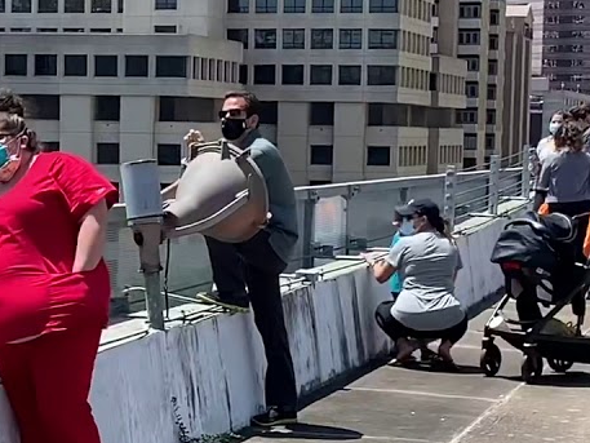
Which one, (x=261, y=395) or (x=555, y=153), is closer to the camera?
(x=261, y=395)

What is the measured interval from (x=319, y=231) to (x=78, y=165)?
6944 mm

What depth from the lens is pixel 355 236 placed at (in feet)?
50.6

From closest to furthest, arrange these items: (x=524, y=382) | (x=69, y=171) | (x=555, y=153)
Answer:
(x=69, y=171) < (x=524, y=382) < (x=555, y=153)

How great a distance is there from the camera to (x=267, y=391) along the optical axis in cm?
1081

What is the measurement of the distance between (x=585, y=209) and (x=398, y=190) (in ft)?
8.20

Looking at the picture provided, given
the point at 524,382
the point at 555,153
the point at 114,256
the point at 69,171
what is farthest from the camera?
the point at 555,153

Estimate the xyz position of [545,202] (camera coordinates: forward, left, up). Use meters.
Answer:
(18.58, -2.49, 0.19)

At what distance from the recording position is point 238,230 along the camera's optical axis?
33.7ft

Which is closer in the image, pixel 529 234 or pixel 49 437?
pixel 49 437

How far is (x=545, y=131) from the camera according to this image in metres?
23.7

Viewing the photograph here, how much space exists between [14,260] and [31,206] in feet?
0.75

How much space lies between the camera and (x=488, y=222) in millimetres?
20346

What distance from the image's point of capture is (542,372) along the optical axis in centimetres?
1408

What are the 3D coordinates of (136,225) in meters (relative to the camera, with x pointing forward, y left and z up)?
(9.38, 0.82, -0.02)

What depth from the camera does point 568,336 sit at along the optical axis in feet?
45.0

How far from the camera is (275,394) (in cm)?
1081

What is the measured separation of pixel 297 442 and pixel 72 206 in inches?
140

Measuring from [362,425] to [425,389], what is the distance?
1.74 meters

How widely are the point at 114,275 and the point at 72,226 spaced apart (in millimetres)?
2146

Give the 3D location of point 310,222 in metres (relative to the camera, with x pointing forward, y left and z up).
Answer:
(13.81, -0.11, -0.01)

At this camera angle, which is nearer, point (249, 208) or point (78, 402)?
point (78, 402)

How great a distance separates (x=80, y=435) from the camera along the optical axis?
749 centimetres
